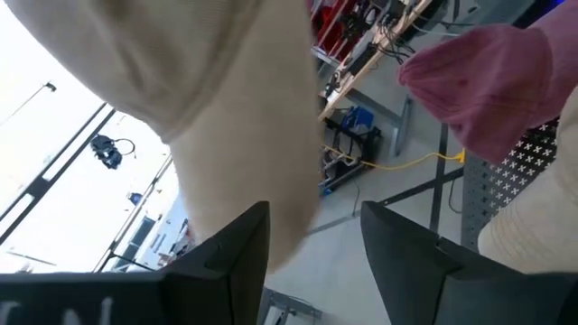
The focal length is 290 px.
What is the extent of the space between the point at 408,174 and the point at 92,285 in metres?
2.46

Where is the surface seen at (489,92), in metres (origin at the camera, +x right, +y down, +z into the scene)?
(0.194, -0.071, 0.284)

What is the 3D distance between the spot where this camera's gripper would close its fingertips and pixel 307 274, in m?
3.25

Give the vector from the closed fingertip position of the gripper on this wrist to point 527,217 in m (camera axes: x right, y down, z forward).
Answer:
(0.163, 0.019, 0.102)

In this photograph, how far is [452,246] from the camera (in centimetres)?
6.9

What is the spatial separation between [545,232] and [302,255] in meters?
3.48

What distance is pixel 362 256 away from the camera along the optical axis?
7.706 ft

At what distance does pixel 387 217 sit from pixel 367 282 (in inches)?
89.57

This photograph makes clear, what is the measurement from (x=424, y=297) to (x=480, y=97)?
292 mm

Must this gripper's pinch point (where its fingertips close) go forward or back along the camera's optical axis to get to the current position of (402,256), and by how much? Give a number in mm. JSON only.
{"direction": "back", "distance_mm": 35}

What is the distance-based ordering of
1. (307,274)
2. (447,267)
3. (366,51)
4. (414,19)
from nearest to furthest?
(447,267) < (414,19) < (366,51) < (307,274)

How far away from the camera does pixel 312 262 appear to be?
3185mm

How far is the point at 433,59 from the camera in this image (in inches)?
13.33

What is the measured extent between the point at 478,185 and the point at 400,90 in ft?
10.16

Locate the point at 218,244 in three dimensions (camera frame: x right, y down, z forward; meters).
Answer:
(-0.018, 0.019, 0.071)

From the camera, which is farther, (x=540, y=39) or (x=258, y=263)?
(x=540, y=39)

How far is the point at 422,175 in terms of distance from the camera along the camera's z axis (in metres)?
2.14

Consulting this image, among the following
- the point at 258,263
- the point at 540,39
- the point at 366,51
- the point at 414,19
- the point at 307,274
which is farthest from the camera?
the point at 307,274

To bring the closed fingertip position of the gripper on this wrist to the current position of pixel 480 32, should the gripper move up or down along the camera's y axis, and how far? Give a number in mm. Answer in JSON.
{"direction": "up", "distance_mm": 164}

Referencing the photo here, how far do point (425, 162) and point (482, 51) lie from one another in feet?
6.67

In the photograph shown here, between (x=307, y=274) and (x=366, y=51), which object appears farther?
(x=307, y=274)

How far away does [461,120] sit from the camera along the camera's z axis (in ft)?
1.00

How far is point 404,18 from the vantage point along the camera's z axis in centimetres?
159.2

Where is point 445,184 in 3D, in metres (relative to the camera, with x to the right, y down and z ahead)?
(0.995, 0.127, 1.874)

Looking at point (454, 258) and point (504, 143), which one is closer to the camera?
point (454, 258)

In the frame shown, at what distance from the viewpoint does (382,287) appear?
0.09m

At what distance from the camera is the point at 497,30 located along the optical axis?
30.3 centimetres
